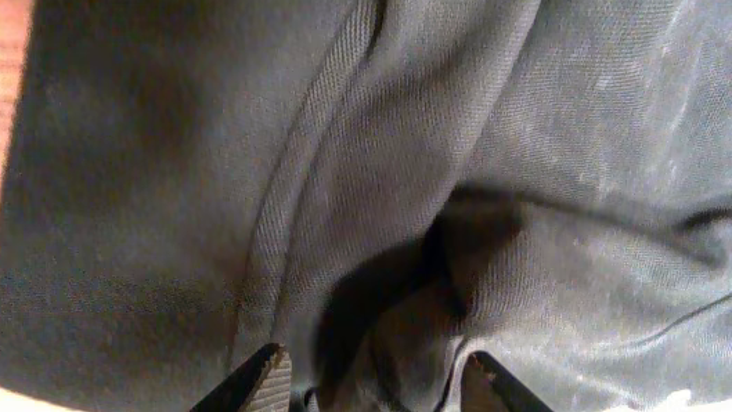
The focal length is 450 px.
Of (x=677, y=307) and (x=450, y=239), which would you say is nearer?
(x=450, y=239)

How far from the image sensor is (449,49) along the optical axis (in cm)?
10.4

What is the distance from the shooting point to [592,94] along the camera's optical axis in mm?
116

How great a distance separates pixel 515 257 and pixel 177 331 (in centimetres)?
9.3

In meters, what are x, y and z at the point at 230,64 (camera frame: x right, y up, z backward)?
(-0.030, 0.031, -0.099)

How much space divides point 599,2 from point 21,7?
0.125m

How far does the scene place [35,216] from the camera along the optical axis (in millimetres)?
105

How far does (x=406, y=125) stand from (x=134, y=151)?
6.3cm

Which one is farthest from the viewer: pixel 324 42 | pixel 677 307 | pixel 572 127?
pixel 677 307

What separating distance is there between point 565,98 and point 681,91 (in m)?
0.040

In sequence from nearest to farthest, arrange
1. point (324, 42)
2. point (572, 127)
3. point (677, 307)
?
point (324, 42) → point (572, 127) → point (677, 307)

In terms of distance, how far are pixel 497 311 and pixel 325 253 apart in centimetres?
4.9

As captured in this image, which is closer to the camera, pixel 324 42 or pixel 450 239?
pixel 324 42

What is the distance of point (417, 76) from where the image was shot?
4.17 inches

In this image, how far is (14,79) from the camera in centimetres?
9.6

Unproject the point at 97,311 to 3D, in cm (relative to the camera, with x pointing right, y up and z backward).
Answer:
(-6.8, -2.7, -11.6)

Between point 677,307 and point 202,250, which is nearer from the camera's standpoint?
point 202,250

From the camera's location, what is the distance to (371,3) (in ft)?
0.319

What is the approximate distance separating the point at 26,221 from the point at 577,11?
0.139 m

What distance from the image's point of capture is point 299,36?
9.9cm

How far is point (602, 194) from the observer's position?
134mm

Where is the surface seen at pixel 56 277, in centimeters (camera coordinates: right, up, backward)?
(-7.5, -1.7, -11.1)

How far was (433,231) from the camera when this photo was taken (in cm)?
13.0
